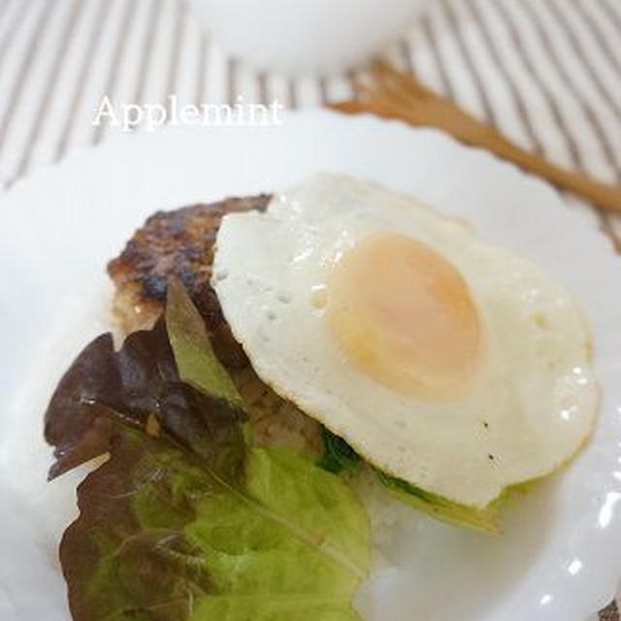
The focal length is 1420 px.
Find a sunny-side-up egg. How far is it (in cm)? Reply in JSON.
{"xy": [408, 335], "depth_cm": 32.7}
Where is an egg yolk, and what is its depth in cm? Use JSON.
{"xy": [403, 316], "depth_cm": 32.9}
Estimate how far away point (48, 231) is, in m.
0.403
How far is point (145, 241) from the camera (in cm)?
36.6
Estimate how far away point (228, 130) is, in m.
0.433
